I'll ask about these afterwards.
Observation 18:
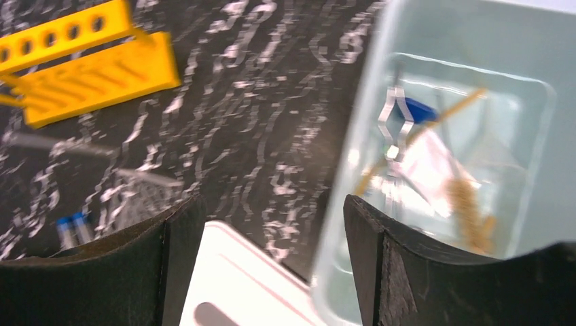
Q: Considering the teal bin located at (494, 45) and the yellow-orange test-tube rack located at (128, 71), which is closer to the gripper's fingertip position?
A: The teal bin
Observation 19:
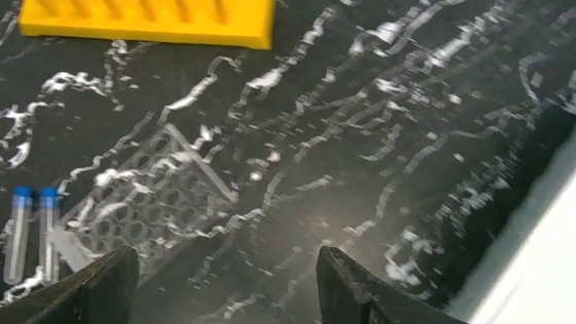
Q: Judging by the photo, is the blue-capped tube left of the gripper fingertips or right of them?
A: Left
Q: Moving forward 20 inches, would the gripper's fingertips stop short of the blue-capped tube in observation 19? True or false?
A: False
